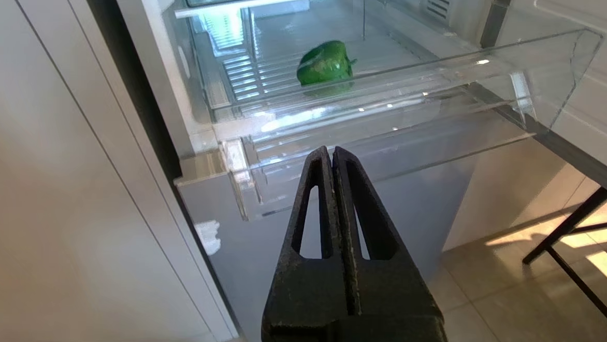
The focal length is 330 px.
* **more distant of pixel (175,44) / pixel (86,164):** pixel (86,164)
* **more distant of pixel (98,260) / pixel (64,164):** pixel (98,260)
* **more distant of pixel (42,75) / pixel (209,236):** pixel (209,236)
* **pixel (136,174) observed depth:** 54.6 centimeters
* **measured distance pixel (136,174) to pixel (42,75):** 19.0 centimeters
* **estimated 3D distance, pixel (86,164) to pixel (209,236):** 21.9 centimeters
